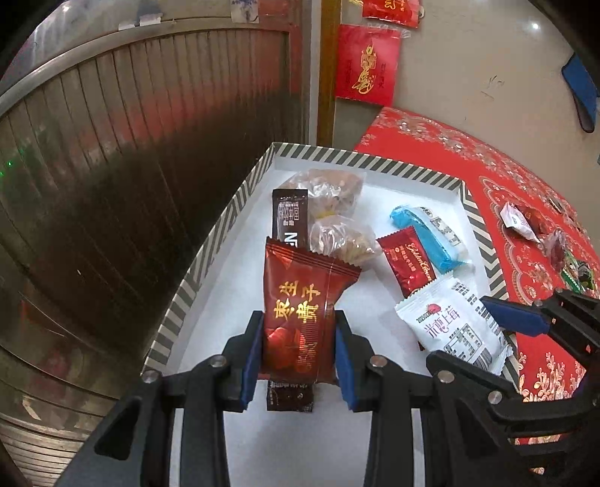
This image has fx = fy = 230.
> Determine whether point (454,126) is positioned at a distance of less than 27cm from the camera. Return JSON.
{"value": false}
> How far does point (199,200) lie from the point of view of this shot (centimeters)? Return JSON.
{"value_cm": 35.0}
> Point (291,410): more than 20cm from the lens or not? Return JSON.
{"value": false}
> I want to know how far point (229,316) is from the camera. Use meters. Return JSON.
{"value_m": 0.140}
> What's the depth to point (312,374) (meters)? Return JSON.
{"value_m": 0.094}
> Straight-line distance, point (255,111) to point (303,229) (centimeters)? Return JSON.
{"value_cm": 36.4}
